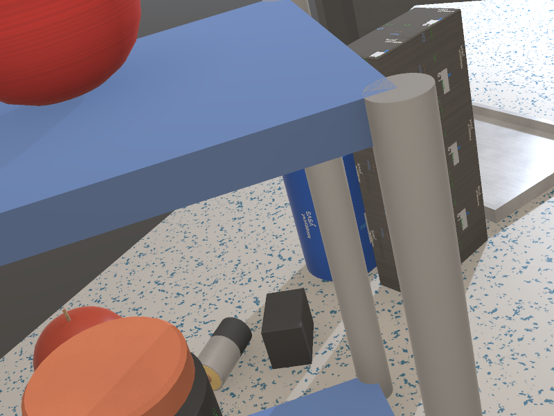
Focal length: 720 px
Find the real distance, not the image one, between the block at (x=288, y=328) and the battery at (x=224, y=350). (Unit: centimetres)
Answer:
5.1 centimetres
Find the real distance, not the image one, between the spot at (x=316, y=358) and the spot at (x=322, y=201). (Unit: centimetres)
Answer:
16.4 centimetres
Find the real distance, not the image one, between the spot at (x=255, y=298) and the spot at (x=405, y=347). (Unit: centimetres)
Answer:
14.3 centimetres
